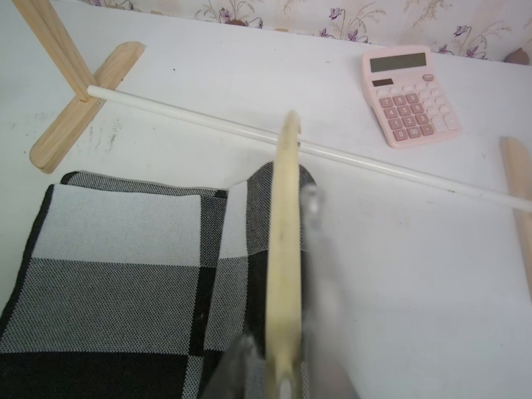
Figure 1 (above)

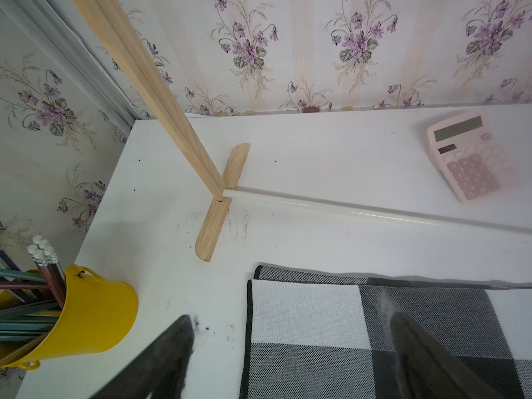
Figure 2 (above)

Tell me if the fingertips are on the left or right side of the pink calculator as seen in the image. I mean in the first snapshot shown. left
